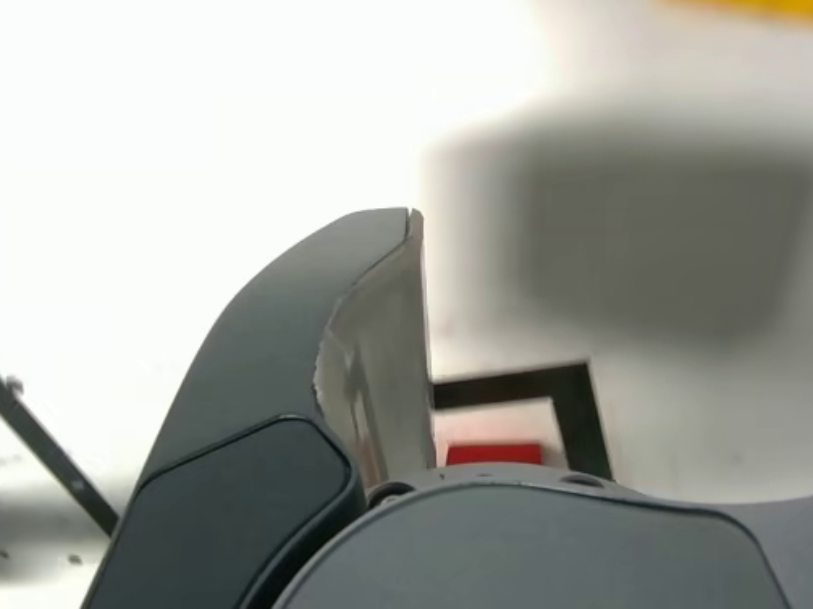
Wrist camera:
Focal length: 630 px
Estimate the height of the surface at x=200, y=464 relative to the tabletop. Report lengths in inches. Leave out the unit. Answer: 5.8
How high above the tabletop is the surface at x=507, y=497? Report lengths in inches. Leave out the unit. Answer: 6.0
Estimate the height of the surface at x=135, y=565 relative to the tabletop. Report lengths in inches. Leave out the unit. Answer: 6.3
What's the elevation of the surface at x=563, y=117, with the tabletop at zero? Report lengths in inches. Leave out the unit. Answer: 0.0
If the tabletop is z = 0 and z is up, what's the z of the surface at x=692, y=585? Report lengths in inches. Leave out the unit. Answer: 6.3
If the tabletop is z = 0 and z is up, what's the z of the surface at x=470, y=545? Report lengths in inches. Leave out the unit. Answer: 6.2
